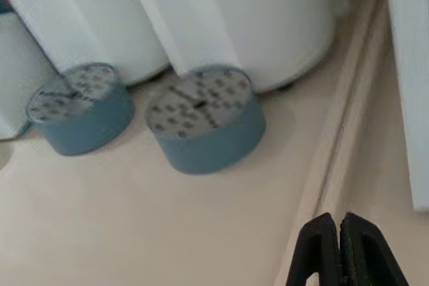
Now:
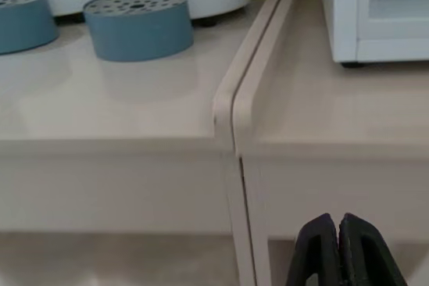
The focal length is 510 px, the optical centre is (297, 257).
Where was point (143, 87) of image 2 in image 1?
[208, 232]
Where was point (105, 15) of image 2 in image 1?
[169, 134]
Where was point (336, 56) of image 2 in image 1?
[415, 202]
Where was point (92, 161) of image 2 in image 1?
out of view
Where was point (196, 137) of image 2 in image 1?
out of view
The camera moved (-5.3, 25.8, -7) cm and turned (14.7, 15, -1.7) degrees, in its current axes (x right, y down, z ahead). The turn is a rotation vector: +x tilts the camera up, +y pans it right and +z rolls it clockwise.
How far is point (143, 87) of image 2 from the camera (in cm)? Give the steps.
Match in image 1: (208, 232)
Lens distortion: small
With the camera's turn undone = (208, 232) rotated by (-14.7, -15, 1.7) degrees = (55, 364)
Disparity in y = 364 − 87 = 277 px
Pixels from centre = 364 − 257 = 107 px
Depth = (focal length × move down − pixels from centre × move ahead) ÷ disparity = (510 × 25.8 − 107 × (-7)) ÷ 277 = (13158 − (-749)) ÷ 277 = 13907 ÷ 277 = 50.2 cm
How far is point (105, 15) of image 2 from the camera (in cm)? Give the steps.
Match in image 1: (169, 134)
Lens distortion: small
With the camera's turn undone = (169, 134) rotated by (-14.7, -15, 1.7) degrees = (22, 256)
Disparity in y = 256 − 15 = 241 px
Pixels from centre = 256 − 257 = -1 px
Depth = (focal length × move down − pixels from centre × move ahead) ÷ disparity = (510 × 25.8 − (-1) × (-7)) ÷ 241 = (13158 − 7) ÷ 241 = 13151 ÷ 241 = 54.6 cm
